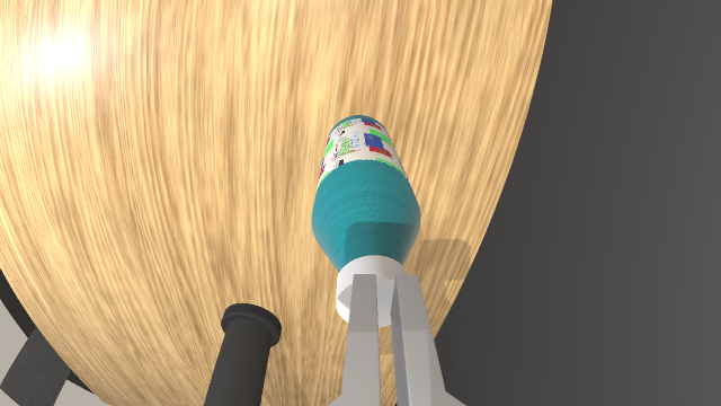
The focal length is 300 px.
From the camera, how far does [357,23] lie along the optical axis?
0.225 metres

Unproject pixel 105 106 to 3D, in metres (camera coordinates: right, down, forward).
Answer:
(-0.286, -0.108, 0.238)

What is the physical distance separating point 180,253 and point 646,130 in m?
0.774

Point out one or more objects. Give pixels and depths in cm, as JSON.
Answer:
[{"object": "bottle", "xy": [364, 210], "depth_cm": 13.5}]

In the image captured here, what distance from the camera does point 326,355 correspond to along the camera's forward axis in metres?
0.448

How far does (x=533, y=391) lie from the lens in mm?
551

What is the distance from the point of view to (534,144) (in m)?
0.722

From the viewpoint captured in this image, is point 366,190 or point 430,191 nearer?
point 366,190

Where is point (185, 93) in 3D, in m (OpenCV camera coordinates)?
(-0.170, -0.107, 0.244)

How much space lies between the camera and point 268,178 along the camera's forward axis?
293mm

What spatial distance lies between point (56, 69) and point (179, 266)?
1.033 feet

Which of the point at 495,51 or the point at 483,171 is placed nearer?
the point at 495,51

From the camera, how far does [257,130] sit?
0.879 ft

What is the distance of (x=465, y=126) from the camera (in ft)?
0.898

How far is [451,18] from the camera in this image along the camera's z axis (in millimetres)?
223

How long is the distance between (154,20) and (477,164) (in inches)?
14.10

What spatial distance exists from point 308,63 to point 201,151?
5.52 inches
